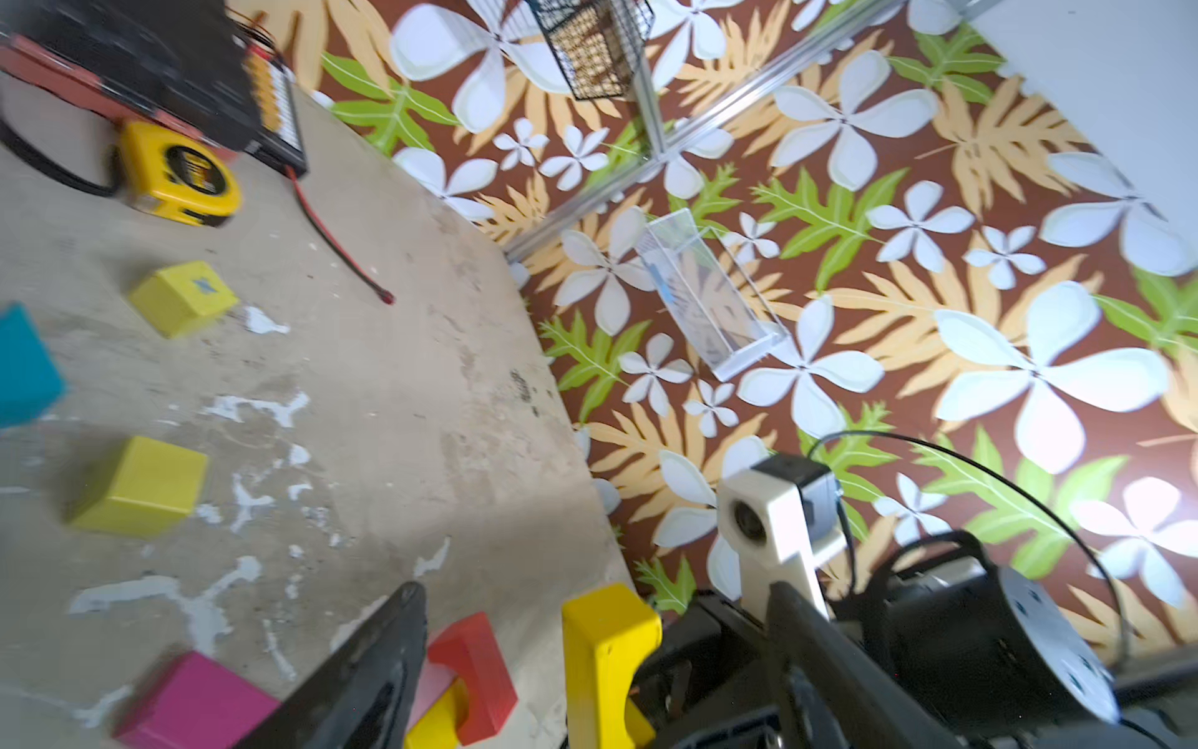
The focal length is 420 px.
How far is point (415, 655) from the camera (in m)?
0.090
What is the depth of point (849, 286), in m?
0.736
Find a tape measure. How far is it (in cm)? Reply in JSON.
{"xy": [185, 188], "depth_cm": 26.8}
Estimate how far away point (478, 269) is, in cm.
72.8
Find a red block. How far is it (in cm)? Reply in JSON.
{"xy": [463, 648], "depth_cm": 26.4}
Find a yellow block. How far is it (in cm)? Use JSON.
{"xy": [143, 490], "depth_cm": 18.3}
